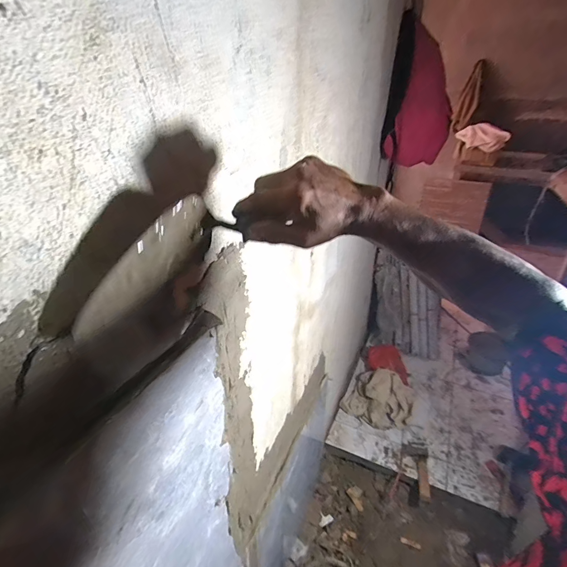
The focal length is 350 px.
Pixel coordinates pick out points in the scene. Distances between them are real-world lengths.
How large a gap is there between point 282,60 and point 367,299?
5.399 feet

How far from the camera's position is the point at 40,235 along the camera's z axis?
0.242 metres

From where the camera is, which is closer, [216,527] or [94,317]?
[94,317]

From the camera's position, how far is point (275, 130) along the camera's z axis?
54.1cm

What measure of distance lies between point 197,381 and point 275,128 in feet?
1.262

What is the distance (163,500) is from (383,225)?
1.292ft

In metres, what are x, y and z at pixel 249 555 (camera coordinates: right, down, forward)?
(-0.074, 0.600, 0.760)

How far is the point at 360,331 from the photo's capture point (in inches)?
82.17

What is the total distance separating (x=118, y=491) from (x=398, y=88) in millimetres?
1442

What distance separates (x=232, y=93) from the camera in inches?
16.48

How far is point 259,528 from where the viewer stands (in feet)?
2.672

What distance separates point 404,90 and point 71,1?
1.317 metres

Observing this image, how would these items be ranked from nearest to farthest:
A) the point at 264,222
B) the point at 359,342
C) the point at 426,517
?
1. the point at 264,222
2. the point at 426,517
3. the point at 359,342

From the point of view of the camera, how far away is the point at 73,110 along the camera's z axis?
24.8 centimetres

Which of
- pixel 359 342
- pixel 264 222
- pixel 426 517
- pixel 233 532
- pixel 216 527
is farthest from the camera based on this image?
pixel 359 342

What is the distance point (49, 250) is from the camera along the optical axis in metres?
0.250

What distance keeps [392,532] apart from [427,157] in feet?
4.845

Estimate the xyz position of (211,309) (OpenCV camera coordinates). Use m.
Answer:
(-0.096, 0.035, 0.464)

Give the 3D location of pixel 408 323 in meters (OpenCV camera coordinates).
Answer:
(0.744, 0.238, 2.079)

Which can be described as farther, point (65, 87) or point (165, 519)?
point (165, 519)

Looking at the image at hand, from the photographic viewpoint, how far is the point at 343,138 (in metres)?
0.920

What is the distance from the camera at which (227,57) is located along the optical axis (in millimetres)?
398

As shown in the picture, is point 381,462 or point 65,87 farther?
point 381,462
